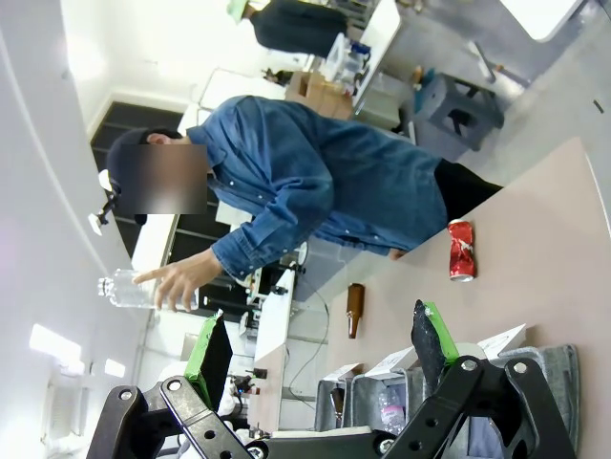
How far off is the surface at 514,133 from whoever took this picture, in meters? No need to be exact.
Around 1.63 m.

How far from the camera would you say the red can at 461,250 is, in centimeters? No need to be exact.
Around 68 cm.

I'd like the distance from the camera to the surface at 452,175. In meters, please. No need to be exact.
Around 0.93 m.

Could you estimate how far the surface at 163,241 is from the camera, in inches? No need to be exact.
Around 227 in.

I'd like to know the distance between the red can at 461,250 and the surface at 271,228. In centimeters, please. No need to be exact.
Around 41 cm.

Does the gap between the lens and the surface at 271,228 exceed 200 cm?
No.

